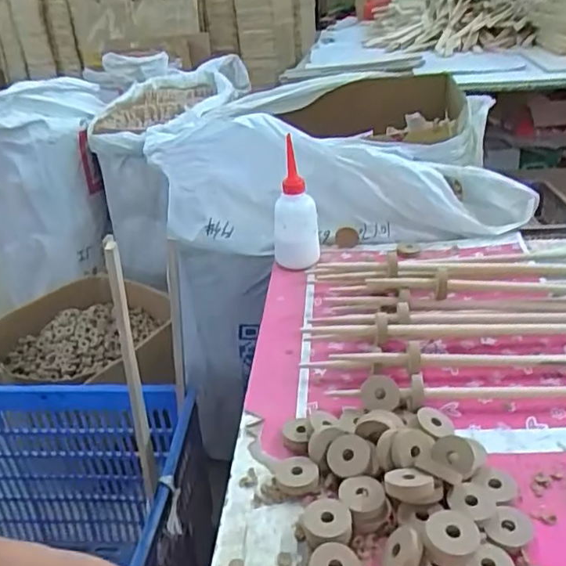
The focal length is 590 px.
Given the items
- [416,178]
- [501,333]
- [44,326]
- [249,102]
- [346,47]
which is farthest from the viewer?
[346,47]

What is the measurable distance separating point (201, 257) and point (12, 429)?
0.510 metres

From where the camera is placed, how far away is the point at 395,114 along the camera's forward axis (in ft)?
4.116

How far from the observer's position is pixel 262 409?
56.4cm

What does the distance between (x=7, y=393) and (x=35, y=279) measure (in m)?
0.717

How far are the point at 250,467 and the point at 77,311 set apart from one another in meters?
1.054

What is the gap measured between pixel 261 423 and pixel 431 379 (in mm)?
180

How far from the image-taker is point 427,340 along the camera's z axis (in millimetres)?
630

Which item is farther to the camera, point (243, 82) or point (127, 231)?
point (243, 82)

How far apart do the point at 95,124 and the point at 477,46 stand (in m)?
1.261

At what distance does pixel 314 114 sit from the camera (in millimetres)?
1191

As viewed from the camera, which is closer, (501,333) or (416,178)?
(501,333)

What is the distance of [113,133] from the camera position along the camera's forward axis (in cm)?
155.0

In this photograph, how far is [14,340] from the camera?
142.2 centimetres

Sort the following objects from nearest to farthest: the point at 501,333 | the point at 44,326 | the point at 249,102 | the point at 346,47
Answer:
the point at 501,333
the point at 249,102
the point at 44,326
the point at 346,47

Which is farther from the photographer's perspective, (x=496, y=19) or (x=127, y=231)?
(x=496, y=19)

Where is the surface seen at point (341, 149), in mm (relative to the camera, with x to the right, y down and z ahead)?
(83, -189, 839)

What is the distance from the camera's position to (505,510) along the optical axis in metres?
0.438

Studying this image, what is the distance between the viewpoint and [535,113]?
6.692ft

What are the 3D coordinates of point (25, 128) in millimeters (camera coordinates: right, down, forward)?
(-659, -394, 1509)

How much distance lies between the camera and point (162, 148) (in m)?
0.888

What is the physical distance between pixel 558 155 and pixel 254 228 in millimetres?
1576

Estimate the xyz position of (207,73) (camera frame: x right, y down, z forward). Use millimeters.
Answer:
(-229, -636, 1801)
